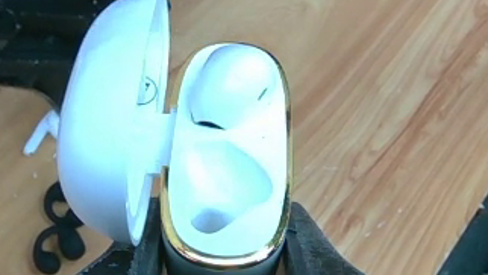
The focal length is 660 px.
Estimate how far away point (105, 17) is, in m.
0.117
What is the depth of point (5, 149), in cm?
35.8
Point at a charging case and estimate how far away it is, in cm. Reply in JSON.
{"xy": [132, 143], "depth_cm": 10.3}
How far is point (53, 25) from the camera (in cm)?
25.7
